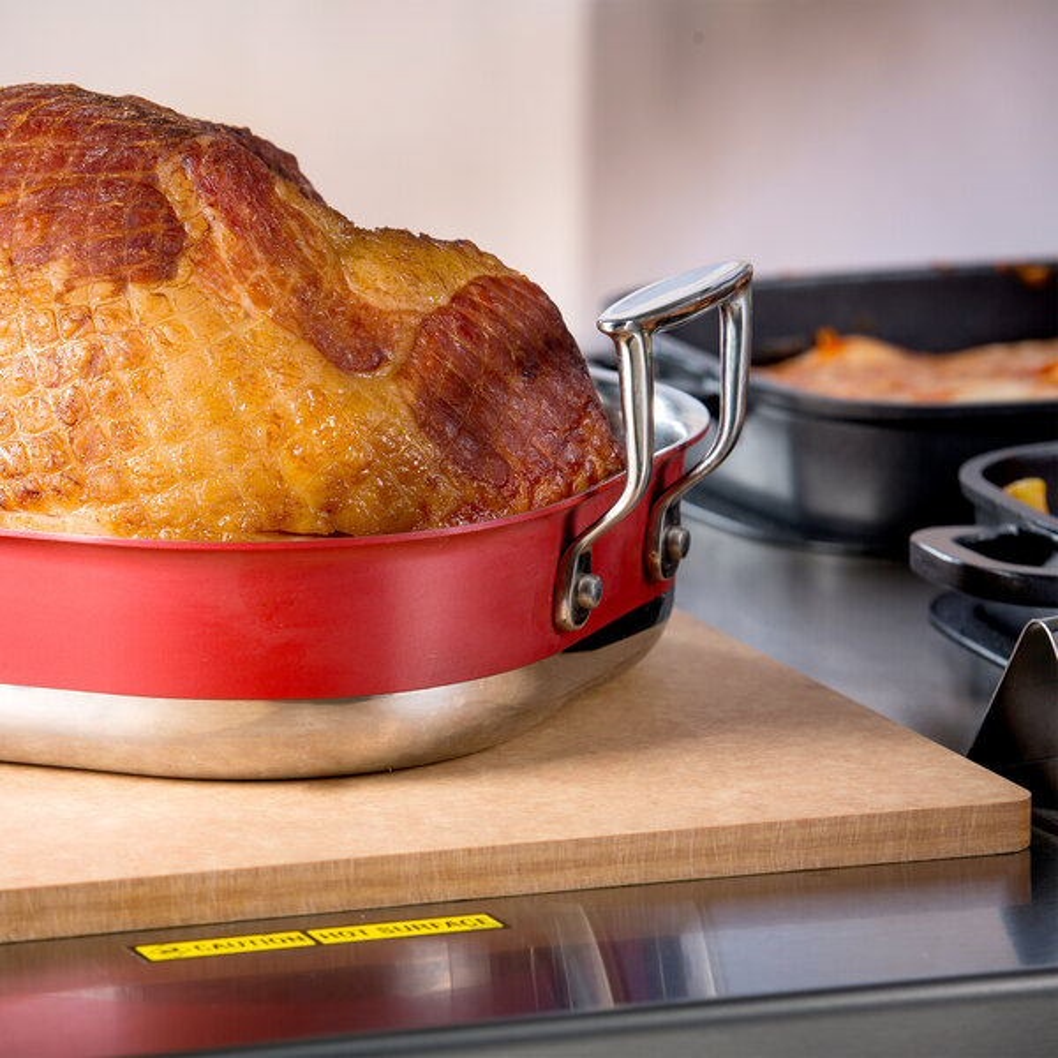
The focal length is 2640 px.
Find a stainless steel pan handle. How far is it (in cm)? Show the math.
Position in the image: (639, 420)
Edge pixels: (575, 628), (716, 265)
Apparent span = √((716 − 575)² + (628 − 265)²) = 389 px
Real span ≈ 12.4 cm
Distance from the camera = focal length × real span / apparent span = 2640 × 12.4 / 389 = 84.2 cm
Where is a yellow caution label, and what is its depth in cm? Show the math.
Position in the image: (312, 937)
Edge pixels: (136, 951), (503, 923)
Apparent span = √((503 − 136)² + (951 − 923)²) = 368 px
Real span ≈ 10.4 cm
Distance from the camera = focal length × real span / apparent span = 2640 × 10.4 / 368 = 74.6 cm
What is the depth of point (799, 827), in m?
0.80
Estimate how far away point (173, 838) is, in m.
0.77
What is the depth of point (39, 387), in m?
0.82
